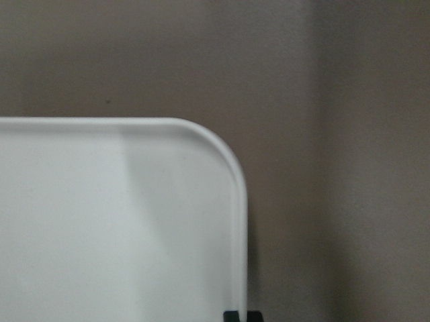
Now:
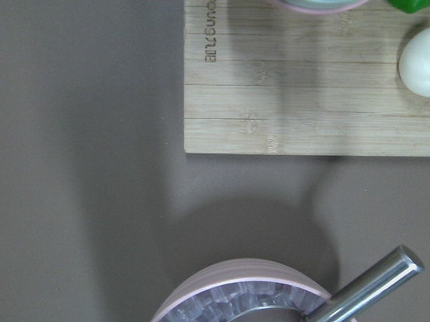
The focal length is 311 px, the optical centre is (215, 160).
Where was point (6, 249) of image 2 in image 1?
out of view
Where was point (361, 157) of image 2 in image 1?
out of view
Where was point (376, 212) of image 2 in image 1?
out of view
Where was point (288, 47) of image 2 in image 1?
out of view
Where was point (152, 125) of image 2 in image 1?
out of view
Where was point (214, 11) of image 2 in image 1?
out of view
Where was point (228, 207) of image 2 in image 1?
out of view
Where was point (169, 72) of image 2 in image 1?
out of view
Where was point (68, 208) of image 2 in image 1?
out of view
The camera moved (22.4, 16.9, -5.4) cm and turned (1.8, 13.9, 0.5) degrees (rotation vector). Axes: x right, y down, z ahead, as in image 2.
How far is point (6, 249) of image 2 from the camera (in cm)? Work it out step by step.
Match in image 1: out of view, so can't triangulate
Depth by eye ≈ 33.4 cm
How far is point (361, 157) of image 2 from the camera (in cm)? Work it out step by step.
Match in image 1: out of view, so can't triangulate
Depth by eye ≈ 31.3 cm
